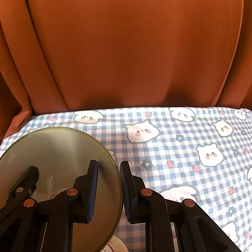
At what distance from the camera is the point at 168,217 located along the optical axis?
0.057 m

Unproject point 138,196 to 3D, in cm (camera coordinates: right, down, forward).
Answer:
(0.8, 4.1, 7.6)

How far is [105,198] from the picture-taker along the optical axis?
0.108 meters

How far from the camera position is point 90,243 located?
78 millimetres

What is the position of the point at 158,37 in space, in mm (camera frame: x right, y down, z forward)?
(94, -234, 316)

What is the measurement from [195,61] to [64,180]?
0.459m

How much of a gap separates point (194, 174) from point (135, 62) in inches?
13.70

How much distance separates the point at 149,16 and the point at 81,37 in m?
0.181

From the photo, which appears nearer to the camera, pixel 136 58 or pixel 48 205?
pixel 48 205

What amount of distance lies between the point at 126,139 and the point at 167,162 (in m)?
0.135

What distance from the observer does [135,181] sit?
9.0cm

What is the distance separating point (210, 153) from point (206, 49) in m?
0.320

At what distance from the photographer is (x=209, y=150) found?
0.384 m

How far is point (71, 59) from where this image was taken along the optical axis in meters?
0.334

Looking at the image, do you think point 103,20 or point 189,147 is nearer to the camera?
point 103,20

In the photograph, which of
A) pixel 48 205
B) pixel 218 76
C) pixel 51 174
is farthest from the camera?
pixel 218 76

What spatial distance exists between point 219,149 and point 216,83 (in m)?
0.237

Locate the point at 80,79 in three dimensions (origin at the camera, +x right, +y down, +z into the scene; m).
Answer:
(-0.134, -0.140, 0.390)

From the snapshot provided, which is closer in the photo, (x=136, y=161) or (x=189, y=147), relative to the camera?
(x=136, y=161)

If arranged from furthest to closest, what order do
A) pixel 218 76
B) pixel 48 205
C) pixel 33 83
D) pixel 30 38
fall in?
pixel 218 76, pixel 33 83, pixel 30 38, pixel 48 205

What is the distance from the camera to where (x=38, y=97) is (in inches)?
15.33

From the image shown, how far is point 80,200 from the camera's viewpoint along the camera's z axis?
0.228 feet

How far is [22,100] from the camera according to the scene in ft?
1.156
